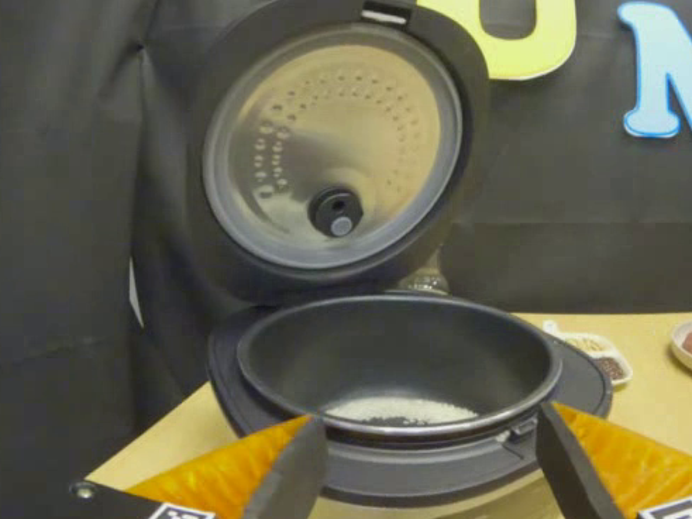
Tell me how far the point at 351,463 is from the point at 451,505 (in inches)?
2.00

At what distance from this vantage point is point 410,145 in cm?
37.1

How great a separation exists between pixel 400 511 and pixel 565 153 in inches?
29.69

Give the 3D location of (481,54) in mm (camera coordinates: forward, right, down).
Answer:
(312, 104, -185)

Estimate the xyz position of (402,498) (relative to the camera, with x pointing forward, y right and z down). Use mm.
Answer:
(167, 18, 117)

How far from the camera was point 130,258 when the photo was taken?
0.79m

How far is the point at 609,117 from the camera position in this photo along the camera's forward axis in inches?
27.26

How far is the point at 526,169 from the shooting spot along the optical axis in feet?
2.45

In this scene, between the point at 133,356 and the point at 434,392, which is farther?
the point at 133,356

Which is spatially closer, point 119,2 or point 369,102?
point 369,102

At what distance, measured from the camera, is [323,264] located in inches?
15.60

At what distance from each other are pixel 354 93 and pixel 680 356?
59.0 cm

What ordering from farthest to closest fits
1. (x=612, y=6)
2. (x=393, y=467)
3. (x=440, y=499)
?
(x=612, y=6) → (x=393, y=467) → (x=440, y=499)

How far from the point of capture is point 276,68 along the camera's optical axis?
27.0 centimetres

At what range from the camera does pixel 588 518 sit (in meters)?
0.08

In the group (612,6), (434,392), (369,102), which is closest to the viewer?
(369,102)

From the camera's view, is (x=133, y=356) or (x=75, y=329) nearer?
(x=75, y=329)

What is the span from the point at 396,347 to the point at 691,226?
718 millimetres

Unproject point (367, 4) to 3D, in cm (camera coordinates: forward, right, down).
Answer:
(25.3, 0.7, -18.8)

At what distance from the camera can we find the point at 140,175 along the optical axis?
80.6 cm

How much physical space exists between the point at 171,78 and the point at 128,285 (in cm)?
45.0

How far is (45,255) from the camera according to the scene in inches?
24.63

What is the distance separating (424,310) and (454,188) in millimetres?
131
